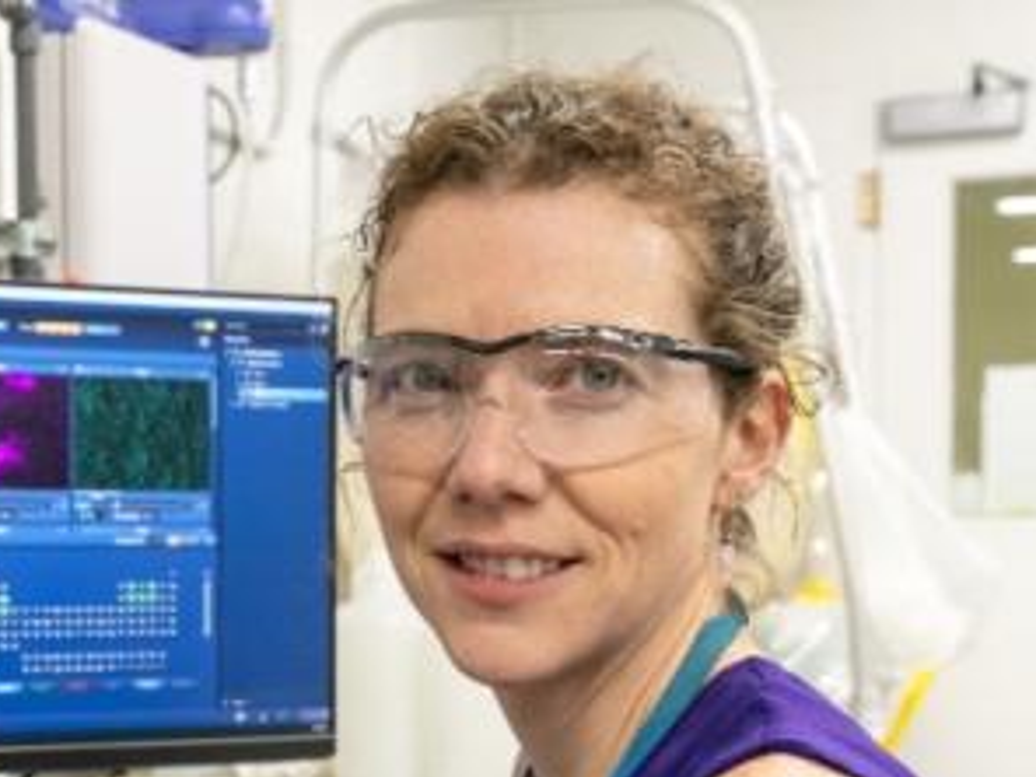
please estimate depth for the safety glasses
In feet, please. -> 5.2 ft
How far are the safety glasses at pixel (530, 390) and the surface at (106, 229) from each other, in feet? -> 4.1 ft
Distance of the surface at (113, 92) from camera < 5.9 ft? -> no
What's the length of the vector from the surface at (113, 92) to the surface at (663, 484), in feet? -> 4.2 ft
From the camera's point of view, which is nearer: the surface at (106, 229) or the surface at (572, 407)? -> the surface at (572, 407)
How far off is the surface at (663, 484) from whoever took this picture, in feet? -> 5.2 ft
